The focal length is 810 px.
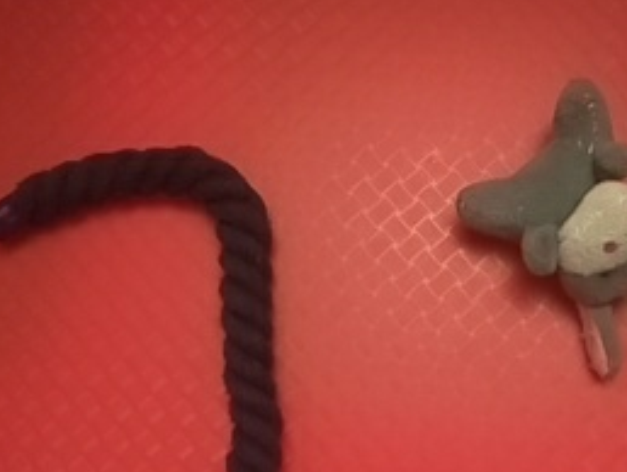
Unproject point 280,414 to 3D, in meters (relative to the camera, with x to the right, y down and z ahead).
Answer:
(-0.012, 0.060, 0.274)

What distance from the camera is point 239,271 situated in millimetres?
276

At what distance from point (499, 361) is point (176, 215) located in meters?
0.125

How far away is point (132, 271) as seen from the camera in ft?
0.965

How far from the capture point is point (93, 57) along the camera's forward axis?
1.035 feet

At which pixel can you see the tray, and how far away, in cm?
[438, 451], 26.4 cm

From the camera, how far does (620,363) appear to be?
25.9 centimetres

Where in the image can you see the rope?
(246, 312)

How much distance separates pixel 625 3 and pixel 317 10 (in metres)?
0.112

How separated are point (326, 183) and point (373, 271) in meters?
0.035

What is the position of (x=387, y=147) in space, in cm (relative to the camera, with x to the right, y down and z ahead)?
(2.6, -3.2, 29.3)

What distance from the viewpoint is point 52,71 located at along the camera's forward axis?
1.039 ft

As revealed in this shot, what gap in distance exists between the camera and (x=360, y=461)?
0.876 ft

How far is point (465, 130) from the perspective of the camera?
0.290 m

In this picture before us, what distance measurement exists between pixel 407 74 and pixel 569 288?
9.8cm

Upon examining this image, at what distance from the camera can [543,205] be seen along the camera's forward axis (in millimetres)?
254
